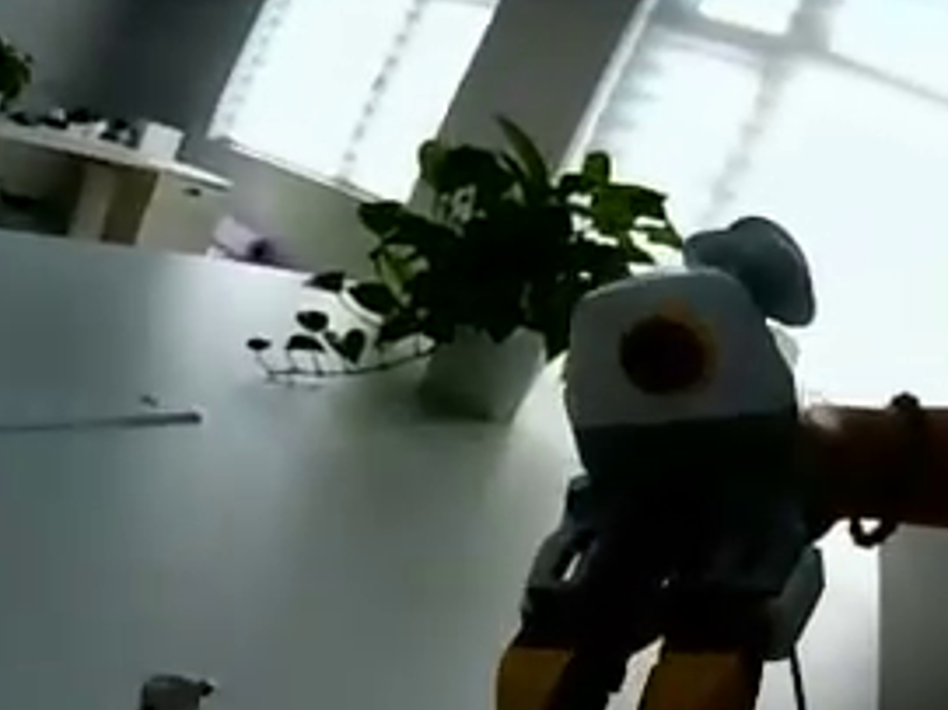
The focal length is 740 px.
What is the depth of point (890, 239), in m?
2.301
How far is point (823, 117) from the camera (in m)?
2.371
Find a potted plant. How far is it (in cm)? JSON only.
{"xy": [480, 278], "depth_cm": 82.3}
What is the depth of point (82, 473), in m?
0.396
